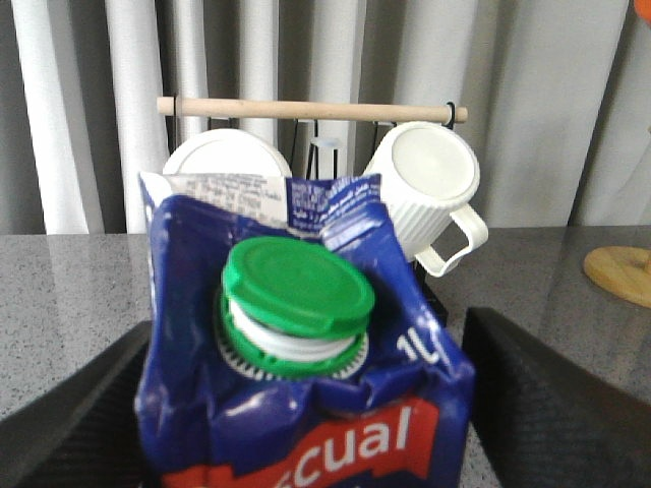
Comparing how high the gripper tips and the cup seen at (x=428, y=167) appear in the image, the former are lower.
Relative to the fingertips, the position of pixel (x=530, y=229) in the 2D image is higher.
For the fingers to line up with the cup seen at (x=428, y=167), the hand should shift 0.078 meters to the right.
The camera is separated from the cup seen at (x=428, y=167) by 0.357 meters.
